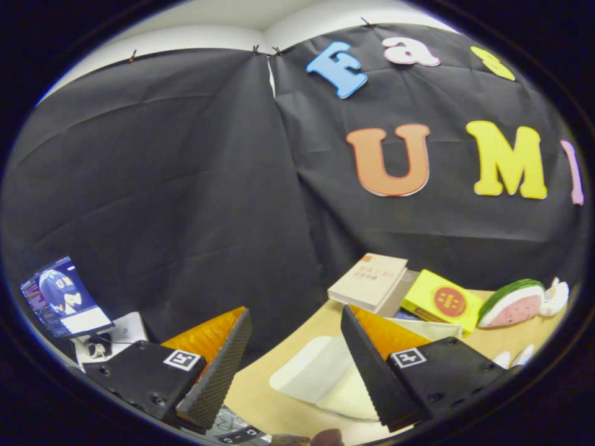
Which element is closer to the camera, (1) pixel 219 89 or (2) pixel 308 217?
(1) pixel 219 89

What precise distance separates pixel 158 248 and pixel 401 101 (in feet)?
3.49

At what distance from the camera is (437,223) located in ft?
1.96

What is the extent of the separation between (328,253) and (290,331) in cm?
53.3

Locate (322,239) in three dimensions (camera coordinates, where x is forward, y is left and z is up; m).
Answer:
(0.958, -0.121, -0.091)

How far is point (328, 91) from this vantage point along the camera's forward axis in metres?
0.70

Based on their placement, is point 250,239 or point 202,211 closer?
point 202,211

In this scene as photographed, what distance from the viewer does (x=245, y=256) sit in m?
0.76

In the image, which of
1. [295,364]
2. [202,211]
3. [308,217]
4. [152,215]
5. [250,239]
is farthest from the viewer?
[308,217]

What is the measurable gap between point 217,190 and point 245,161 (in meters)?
0.17

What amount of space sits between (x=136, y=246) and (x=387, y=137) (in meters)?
1.00

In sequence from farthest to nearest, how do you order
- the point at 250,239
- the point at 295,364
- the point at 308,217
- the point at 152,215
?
the point at 308,217 > the point at 250,239 > the point at 152,215 > the point at 295,364

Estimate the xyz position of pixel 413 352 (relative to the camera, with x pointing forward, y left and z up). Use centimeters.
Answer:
(6.1, -5.5, -6.9)

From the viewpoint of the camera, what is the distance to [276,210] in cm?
84.1

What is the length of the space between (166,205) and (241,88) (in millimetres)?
665

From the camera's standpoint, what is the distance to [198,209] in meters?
0.64

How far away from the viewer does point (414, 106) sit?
1.662ft

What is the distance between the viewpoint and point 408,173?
0.63 metres

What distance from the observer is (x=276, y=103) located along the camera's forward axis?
82.3 cm

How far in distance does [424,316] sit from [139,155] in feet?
3.42

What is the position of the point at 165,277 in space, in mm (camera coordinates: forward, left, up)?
(573, 470, -221)

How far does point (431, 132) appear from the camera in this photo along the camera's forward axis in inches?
20.22

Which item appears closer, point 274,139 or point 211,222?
point 211,222
